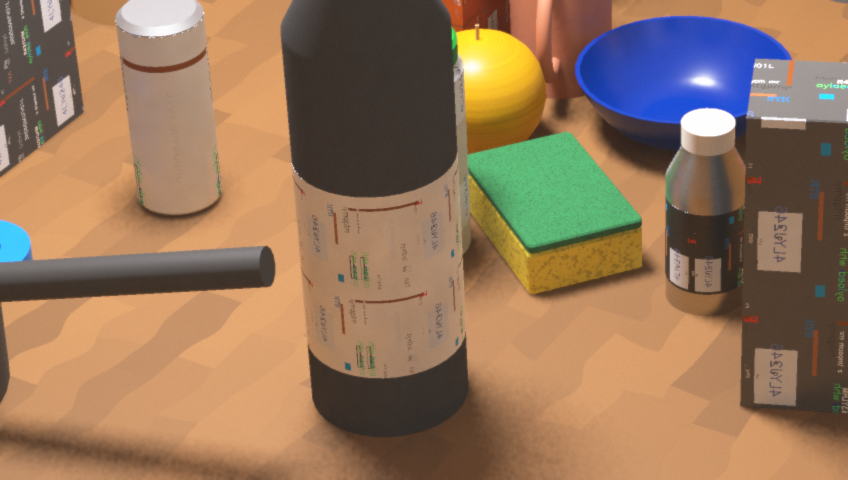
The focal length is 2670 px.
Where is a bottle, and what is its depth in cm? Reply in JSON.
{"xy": [705, 217], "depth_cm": 150.6}
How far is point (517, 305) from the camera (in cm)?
156.1
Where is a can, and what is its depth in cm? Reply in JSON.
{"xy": [169, 105], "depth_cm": 161.1}
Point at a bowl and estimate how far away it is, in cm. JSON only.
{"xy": [672, 74], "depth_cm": 175.5}
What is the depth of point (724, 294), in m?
1.54
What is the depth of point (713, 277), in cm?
152.8
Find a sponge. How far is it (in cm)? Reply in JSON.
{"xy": [553, 213], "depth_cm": 157.7}
